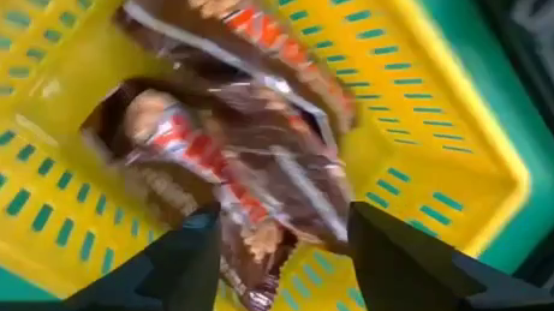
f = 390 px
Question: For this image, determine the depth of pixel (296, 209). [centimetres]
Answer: 13.2 centimetres

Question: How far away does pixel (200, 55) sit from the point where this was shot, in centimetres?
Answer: 11.7 centimetres

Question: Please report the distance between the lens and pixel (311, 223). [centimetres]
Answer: 13.4 centimetres

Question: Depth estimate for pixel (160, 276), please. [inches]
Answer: 2.5 inches

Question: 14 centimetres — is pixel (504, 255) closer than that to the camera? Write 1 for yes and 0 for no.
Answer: 0

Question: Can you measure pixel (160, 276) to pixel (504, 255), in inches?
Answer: 8.8 inches

